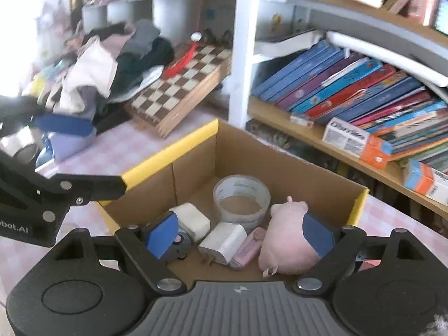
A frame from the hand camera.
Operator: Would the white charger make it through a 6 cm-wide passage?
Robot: Yes.
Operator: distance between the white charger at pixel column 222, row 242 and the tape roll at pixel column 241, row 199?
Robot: About 11.5 cm.
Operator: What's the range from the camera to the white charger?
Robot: About 27.7 cm.
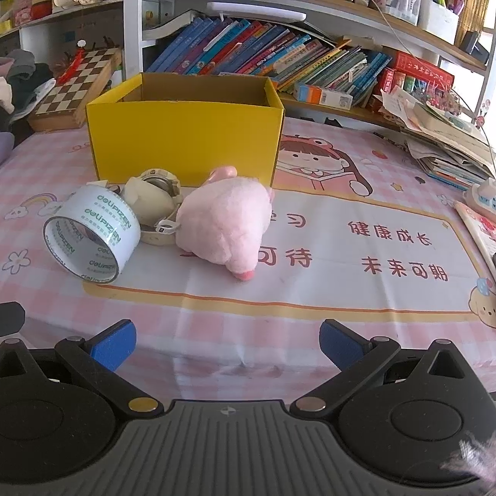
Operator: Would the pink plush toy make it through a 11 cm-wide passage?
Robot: Yes.
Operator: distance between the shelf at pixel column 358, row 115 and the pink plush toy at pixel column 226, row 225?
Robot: About 59.6 cm.
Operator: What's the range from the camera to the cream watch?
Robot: About 28.2 cm.
